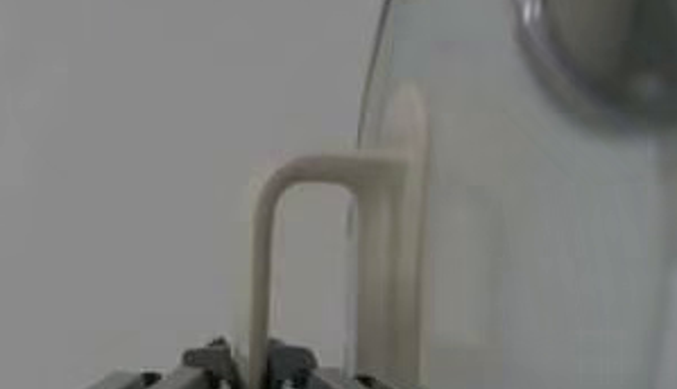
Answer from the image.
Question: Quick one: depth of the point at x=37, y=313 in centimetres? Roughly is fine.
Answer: Approximately 56 centimeters

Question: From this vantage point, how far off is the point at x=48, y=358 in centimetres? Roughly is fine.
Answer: Approximately 56 centimeters

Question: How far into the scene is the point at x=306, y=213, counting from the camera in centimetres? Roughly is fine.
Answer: Approximately 56 centimeters

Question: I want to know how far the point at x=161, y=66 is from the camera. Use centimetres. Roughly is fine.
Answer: Approximately 55 centimeters

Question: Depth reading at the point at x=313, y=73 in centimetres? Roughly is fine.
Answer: Approximately 55 centimeters

